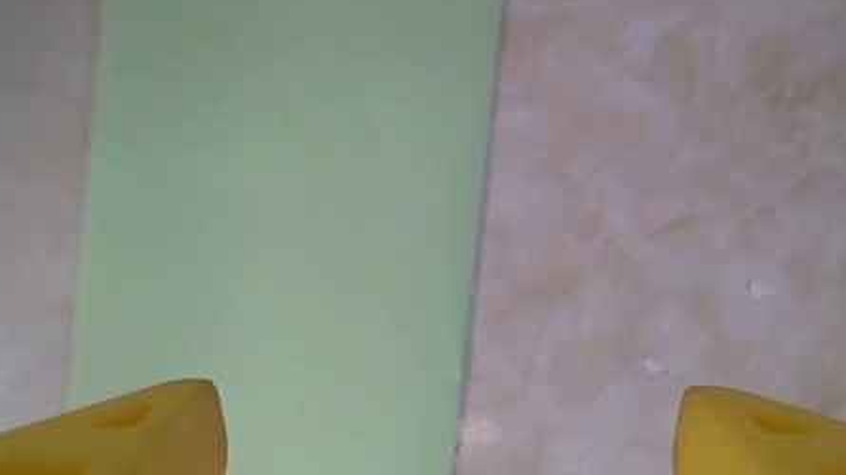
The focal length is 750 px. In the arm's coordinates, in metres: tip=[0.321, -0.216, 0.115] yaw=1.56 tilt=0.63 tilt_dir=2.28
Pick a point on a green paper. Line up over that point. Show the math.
Green paper: pixel (297, 61)
Where the gripper would land: (249, 269)
Error right in the image ≈ 0.011 m
Error up in the image ≈ 0.051 m
Image right, in the arm's axes = (cos(yaw), sin(yaw)) = (cos(1.56), sin(1.56)) = (0.011, 1.000)
Image up, in the arm's axes = (-sin(yaw), cos(yaw)) = (-1.000, 0.011)
Move = error right * image right + error up * image up = 0.011 * (0.011, 1.000) + 0.051 * (-1.000, 0.011) = (-0.051, 0.012) m
New position = tip + move = (0.321, -0.216) + (-0.051, 0.012) = (0.270, -0.204) m
Length of the move = sqrt((-0.051)^2 + 0.012^2) = 0.052 m
Lined up before moving (within 0.02 m)? 0.052 >= 0.02, so no
